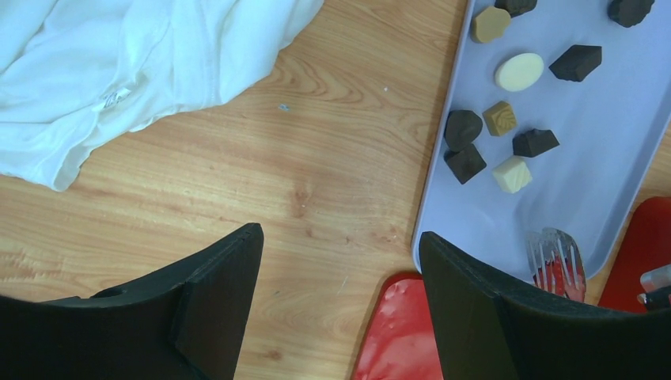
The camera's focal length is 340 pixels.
Let me know the depth of the spot at (x=372, y=172). Give it in cm. Tell me briefly.

About 30 cm from the camera.

Which of the white cloth at pixel (x=119, y=64) or the tray at pixel (x=625, y=158) is the shorter distance from the camera? Tell me briefly.

It looks like the white cloth is nearer.

Distance from the white cloth at pixel (x=119, y=64) to the spot at (x=528, y=121)? Give it in cm. Tell me briefly.

roughly 31 cm

Where along the depth axis is the spot at (x=468, y=188), counting from the camera? Give it in cm. Tell me briefly.

Roughly 32 cm.

What depth does the camera see the spot at (x=298, y=100) at? Give it in cm. Tell me briefly.

Around 27 cm.

